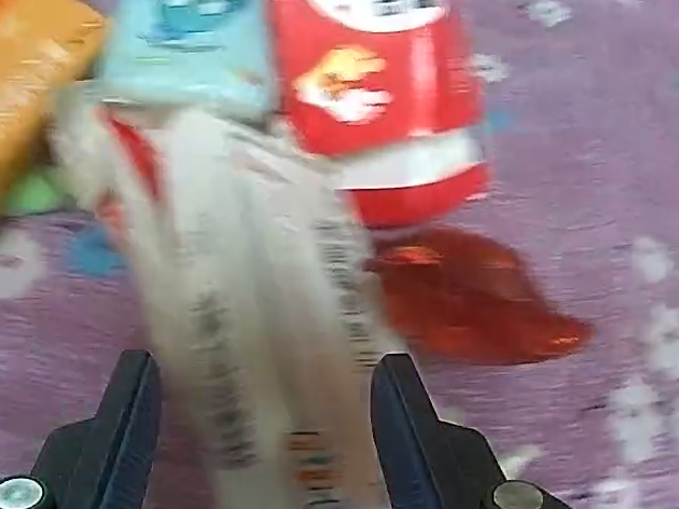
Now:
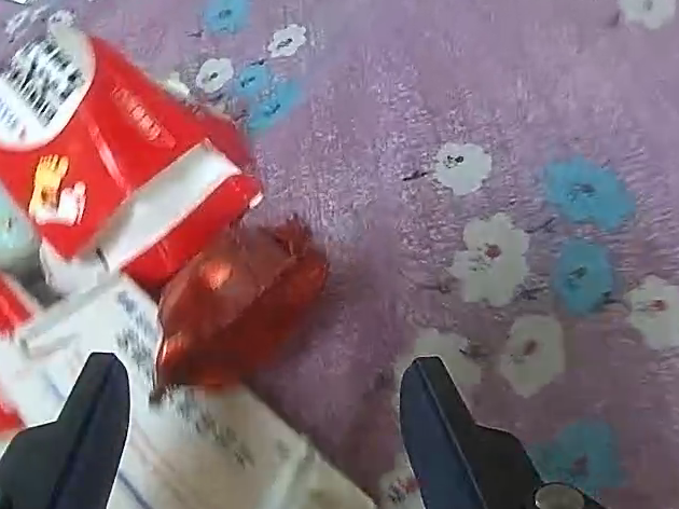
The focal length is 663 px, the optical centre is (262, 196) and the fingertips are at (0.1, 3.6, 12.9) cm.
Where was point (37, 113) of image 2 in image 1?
[375, 0]
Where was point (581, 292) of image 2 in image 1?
out of view
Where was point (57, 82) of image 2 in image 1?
out of view
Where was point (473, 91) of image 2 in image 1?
[660, 205]
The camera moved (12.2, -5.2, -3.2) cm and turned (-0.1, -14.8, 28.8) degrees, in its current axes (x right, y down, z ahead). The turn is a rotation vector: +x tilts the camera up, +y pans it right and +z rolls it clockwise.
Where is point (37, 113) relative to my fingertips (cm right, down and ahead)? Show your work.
In image 1: (375, 0)
Lens distortion: small
With the camera's turn undone = (375, 0) rotated by (0.1, 14.8, -28.8) degrees = (436, -89)
Disparity in x = 436 - 37 = 399 px
Pixels from centre = 436 - 262 = 174 px
Depth = (focal length · move right - pixels from centre · move ahead) / disparity = (663 · 12.2 - 174 · (-3.2)) / 399 = (8088.6 - (-556.8)) / 399 = 8645.4 / 399 = 21.7 cm
Right of the camera ≈ -7.7 cm
Down from the camera ≈ -2.8 cm
From the fingertips = (right, down, depth) - fingertips = (-7.7, -2.8, 21.7) - (0.1, 3.6, 12.9) = (-7.8, -6.4, 8.8) cm
Would closing now pinch that exact spot? no
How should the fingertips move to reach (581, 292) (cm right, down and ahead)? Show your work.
In image 1: out of view, so can't triangulate
Depth ≈ 15.7 cm
Right of the camera ≈ 8.3 cm
Down from the camera ≈ 2.5 cm
From the fingertips = (right, down, depth) - fingertips = (8.3, 2.5, 15.7) - (0.1, 3.6, 12.9) = (8.2, -1.1, 2.8) cm
Would closing now pinch that exact spot? no
